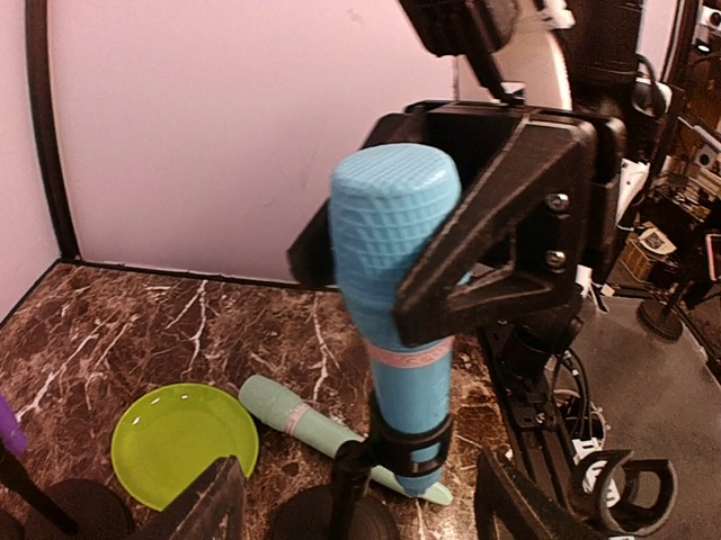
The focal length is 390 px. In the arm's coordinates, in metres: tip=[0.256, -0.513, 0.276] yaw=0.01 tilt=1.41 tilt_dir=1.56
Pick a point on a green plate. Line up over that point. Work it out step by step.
Green plate: pixel (184, 426)
Where the gripper would land: below the picture
Gap right in the picture: about -0.152 m
Gap up in the picture: about 0.159 m
Picture right, in the arm's axes = (cos(yaw), sin(yaw)) = (cos(0.01), sin(0.01)) = (1.000, 0.010)
Picture up, in the arm's axes = (-sin(yaw), cos(yaw)) = (-0.010, 1.000)
Move = gap right * picture right + gap up * picture up = -0.152 * (1.000, 0.010) + 0.159 * (-0.010, 1.000) = (-0.154, 0.157) m
Goal = tip + move = (0.256, -0.513) + (-0.154, 0.157) = (0.102, -0.356) m
Distance to move = sqrt((-0.154)^2 + 0.157^2) = 0.220 m
Lined up to begin with (within 0.02 m)? 0.220 >= 0.02, so no
